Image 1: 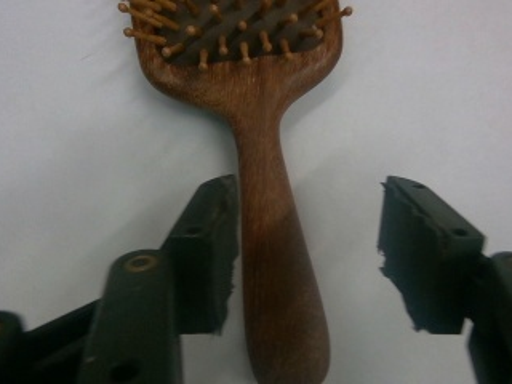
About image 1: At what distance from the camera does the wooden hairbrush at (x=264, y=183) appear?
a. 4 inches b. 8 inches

a

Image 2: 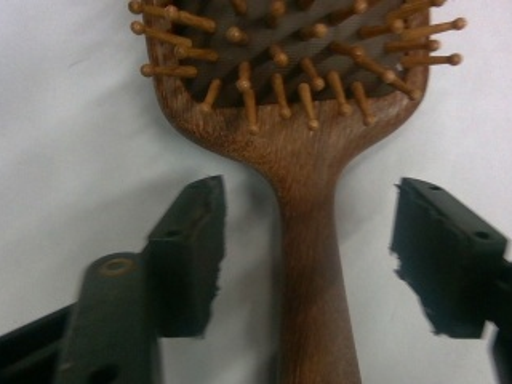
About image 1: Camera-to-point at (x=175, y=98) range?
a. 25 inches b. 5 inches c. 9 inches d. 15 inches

b

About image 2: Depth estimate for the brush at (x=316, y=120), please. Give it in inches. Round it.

3 inches

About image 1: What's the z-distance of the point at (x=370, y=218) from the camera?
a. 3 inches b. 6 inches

b

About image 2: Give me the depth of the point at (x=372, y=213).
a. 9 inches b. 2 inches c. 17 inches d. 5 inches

d

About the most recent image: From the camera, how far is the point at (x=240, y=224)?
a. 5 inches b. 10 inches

a

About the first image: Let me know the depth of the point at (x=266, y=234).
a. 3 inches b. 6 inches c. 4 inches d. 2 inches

c

